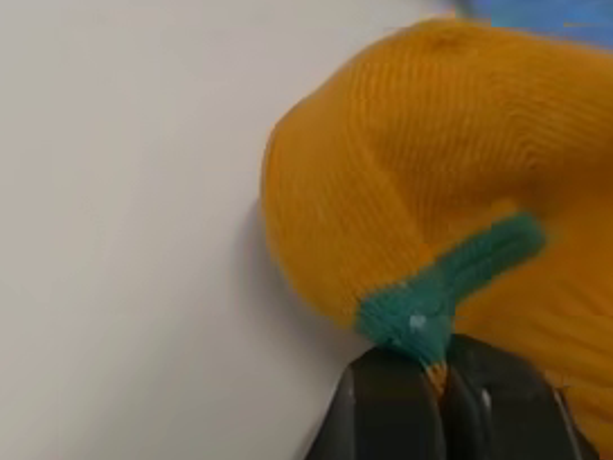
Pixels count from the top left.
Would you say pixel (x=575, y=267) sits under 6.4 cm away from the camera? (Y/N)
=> N
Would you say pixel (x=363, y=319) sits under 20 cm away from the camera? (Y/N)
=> Y
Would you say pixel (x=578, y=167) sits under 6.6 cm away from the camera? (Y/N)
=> N
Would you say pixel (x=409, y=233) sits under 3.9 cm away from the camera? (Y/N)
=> N
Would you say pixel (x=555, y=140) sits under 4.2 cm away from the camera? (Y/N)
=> N
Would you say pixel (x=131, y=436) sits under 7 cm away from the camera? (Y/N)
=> N
